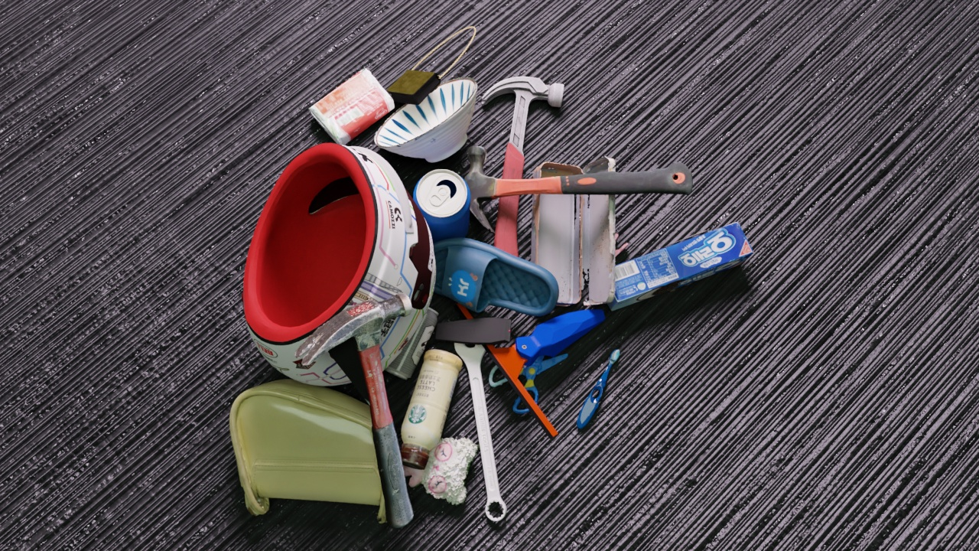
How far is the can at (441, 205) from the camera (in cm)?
101.6
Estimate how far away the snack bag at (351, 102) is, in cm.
110.7
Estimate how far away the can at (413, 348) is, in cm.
102.2
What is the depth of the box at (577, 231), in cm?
103.4
